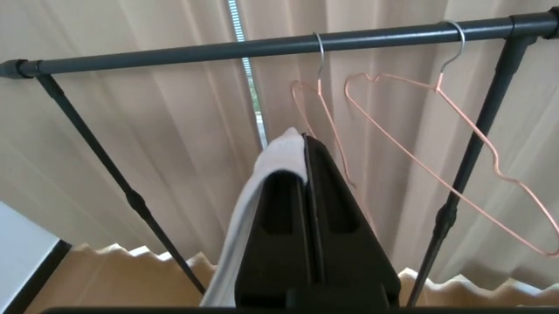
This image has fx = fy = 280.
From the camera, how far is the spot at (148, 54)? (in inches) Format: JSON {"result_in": 17.1}
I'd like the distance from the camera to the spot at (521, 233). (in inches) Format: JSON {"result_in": 34.9}
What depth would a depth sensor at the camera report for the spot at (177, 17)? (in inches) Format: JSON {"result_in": 23.8}
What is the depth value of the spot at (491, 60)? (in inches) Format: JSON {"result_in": 22.6}
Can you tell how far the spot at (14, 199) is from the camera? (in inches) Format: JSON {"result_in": 51.5}
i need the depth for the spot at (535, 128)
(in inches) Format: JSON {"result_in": 24.7}
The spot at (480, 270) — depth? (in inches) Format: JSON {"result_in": 43.7}
